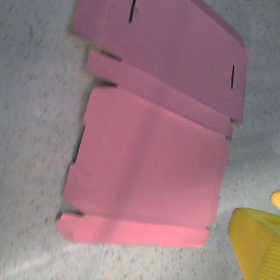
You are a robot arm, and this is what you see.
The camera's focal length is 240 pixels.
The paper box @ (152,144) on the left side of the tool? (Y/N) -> N
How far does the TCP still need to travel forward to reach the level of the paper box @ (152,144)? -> around 7.0 in
